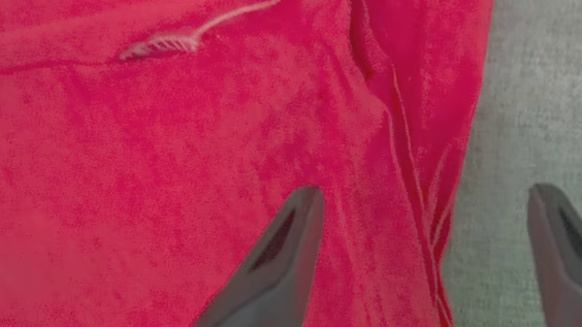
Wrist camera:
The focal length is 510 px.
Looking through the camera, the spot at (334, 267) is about 132 millimetres away.
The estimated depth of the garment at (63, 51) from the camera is 151 millimetres.
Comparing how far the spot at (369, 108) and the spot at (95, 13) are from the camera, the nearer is the spot at (369, 108).
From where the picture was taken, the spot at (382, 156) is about 120 millimetres away.
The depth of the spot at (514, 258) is 117 millimetres.
